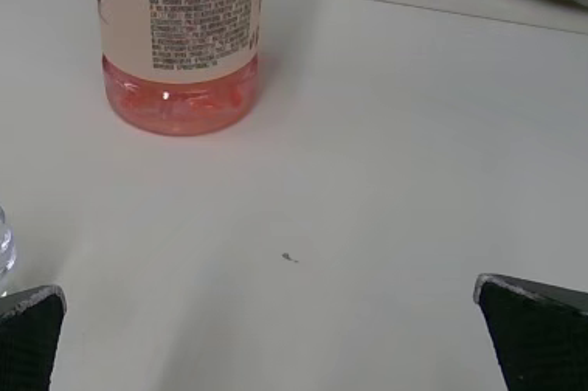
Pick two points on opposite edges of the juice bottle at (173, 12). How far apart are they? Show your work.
Real span ≈ 5.7 cm
Edge pixels: (98, 12), (259, 12)
Span in pixels = 259 - 98 = 161 px
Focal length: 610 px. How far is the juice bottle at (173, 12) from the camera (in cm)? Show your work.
Depth = focal length * real span / span in pixels = 610 * 5.7 / 161 = 21.6 cm
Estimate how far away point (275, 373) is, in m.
0.167
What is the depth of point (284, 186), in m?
0.217
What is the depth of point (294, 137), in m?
0.235
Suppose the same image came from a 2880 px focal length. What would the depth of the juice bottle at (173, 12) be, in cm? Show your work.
Depth = focal length * real span / span in pixels = 2880 * 5.7 / 161 = 102.0 cm
